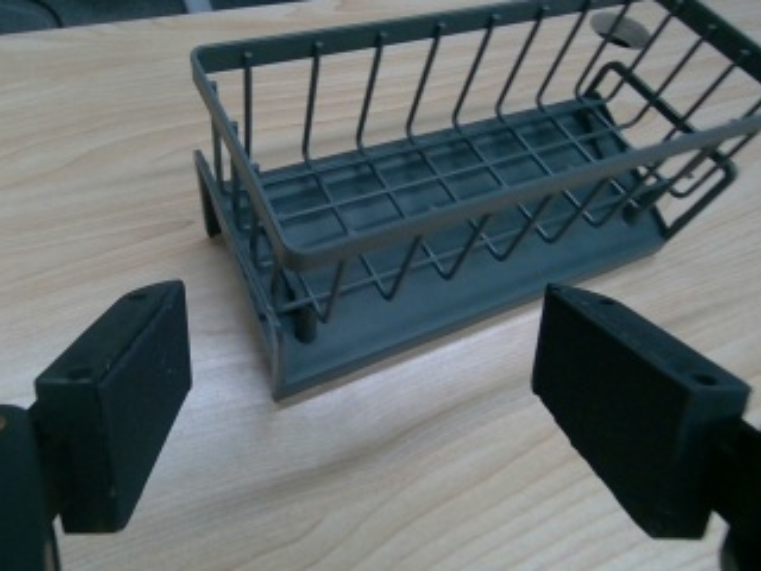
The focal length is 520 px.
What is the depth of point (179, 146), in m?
0.289
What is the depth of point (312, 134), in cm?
30.6
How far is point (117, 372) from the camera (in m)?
0.066
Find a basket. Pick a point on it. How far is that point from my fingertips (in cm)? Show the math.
Where the fingertips would meet: pixel (358, 320), depth ≈ 11.4 cm
Basket: pixel (469, 153), depth ≈ 28.1 cm
Ahead = object depth − fingertip depth = 28.1 − 11.4 = 16.7 cm
Right of the fingertips ≈ 7.5 cm
Down from the fingertips ≈ -8.0 cm
Straight-line distance = √(ahead² + right² + down²) = √(16.7² + 7.5² + (-8.0)²) = 20.0 cm
